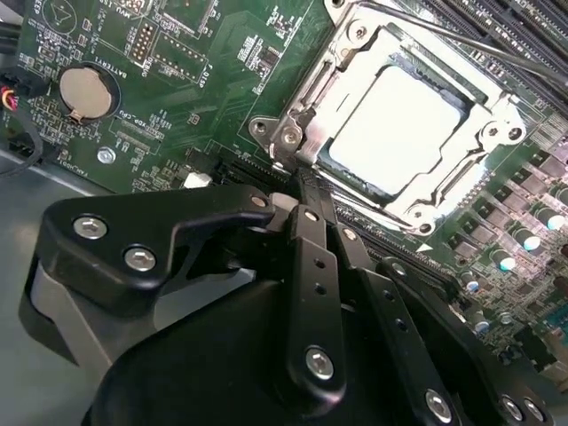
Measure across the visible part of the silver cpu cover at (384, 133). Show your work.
Real size: about 7.5 cm
Edge pixels: (344, 201), (441, 41)
Apparent size = sqrt((441 - 344)^2 + (201 - 41)^2) = 187 px
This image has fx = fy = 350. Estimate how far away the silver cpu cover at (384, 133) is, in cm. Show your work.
Depth = focal length * real size / apparent size = 350 * 7.5 / 187 = 14.0 cm
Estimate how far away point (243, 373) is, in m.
0.063
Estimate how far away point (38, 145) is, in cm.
13.8
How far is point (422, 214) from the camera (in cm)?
16.3
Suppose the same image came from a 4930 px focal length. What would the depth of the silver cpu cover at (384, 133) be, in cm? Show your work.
Depth = focal length * real size / apparent size = 4930 * 7.5 / 187 = 197.7 cm
